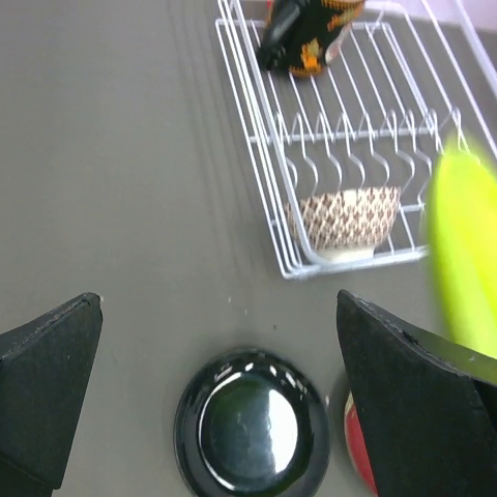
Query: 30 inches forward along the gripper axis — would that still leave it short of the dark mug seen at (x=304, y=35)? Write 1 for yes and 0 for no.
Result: 0
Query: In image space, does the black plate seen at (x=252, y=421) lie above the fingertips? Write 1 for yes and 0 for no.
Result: 0
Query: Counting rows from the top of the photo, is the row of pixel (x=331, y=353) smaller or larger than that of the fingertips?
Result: larger
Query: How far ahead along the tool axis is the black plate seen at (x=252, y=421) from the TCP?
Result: 4 centimetres
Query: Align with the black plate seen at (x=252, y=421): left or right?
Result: right
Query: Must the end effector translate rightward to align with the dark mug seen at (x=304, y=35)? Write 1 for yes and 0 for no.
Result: 1
